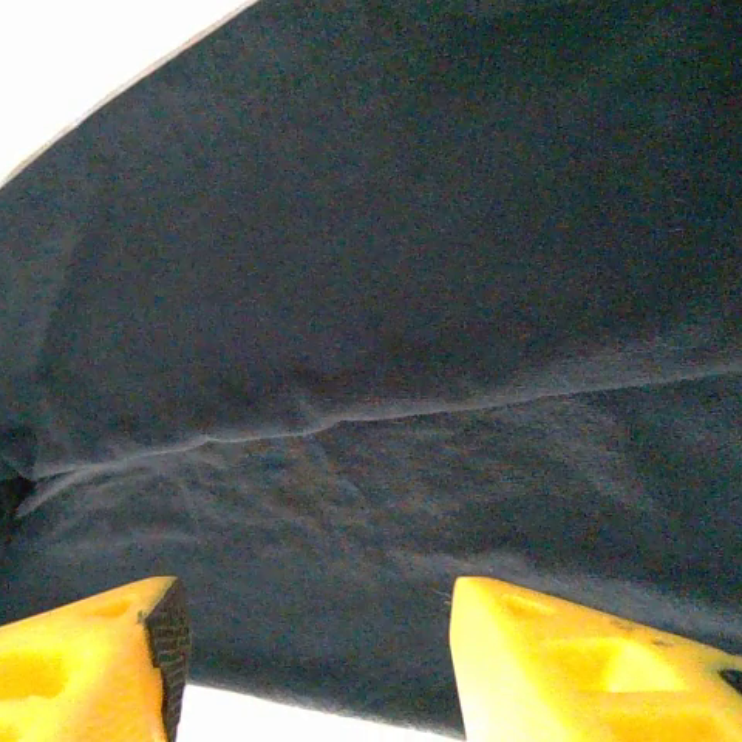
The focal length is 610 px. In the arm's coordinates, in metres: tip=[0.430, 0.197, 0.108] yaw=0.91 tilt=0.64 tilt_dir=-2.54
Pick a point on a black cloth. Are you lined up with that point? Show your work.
Black cloth: pixel (408, 279)
Going straight down, the gripper lands at: (511, 432)
Offset right in the picture: about -0.031 m
Offset up in the picture: about 0.040 m
Picture right, in the arm's axes = (cos(yaw), sin(yaw)) = (cos(0.91), sin(0.91)) = (0.614, 0.790)
Picture up, in the arm's axes = (-sin(yaw), cos(yaw)) = (-0.790, 0.614)
Move = offset right * picture right + offset up * picture up = -0.031 * (0.614, 0.790) + 0.040 * (-0.790, 0.614) = (-0.051, 0.000) m
New position = tip + move = (0.430, 0.197) + (-0.051, 0.000) = (0.379, 0.197) m
Distance to move = sqrt((-0.051)^2 + 0.000^2) = 0.051 m
Lined up (within 0.02 m)? 0.051 >= 0.02, so no
